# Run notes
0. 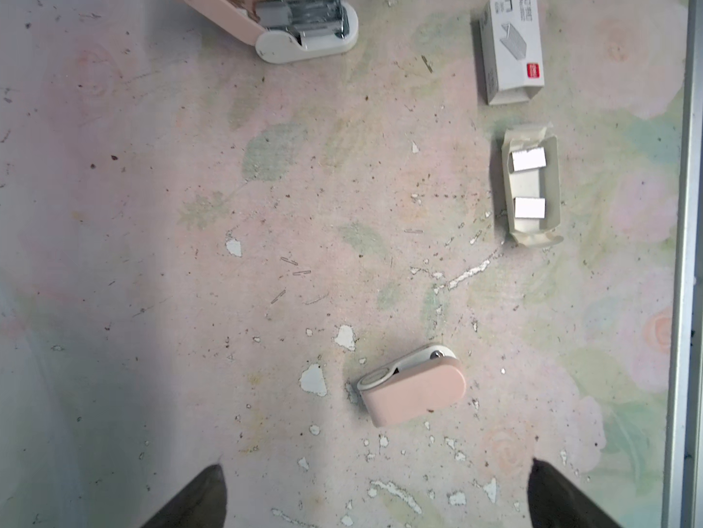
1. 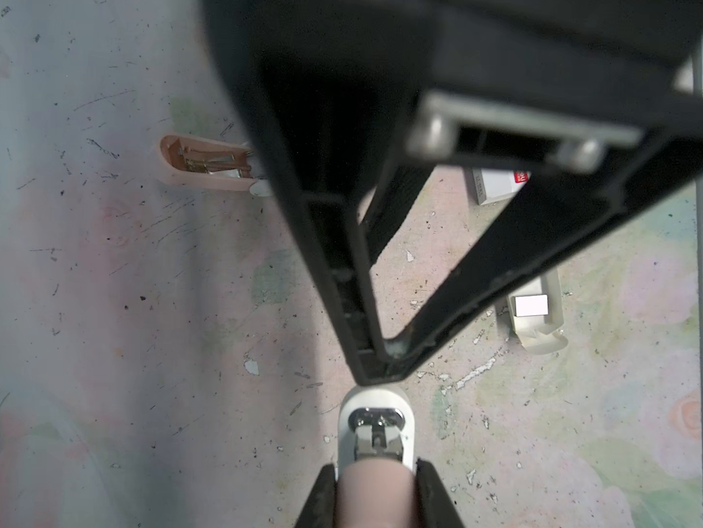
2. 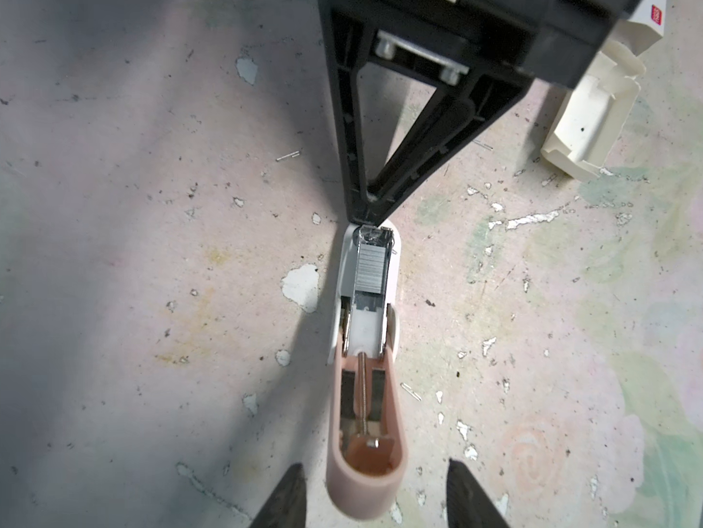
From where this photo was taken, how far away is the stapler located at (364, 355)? 130 mm.
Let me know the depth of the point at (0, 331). 138 mm.
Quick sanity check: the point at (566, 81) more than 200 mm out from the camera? No.
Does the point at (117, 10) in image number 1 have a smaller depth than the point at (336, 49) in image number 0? No.
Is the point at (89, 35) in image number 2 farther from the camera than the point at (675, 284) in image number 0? No.
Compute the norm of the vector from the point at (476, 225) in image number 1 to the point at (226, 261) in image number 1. 182 mm.
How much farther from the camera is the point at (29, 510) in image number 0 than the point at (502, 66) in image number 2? 146 mm.
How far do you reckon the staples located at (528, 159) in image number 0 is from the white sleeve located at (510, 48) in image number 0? 65 mm.
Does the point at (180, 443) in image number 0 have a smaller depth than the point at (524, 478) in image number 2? No.
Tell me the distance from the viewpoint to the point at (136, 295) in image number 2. 146 mm.
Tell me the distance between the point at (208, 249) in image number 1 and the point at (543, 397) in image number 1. 259 mm.
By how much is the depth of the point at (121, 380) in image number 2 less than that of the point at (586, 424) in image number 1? 62 mm.
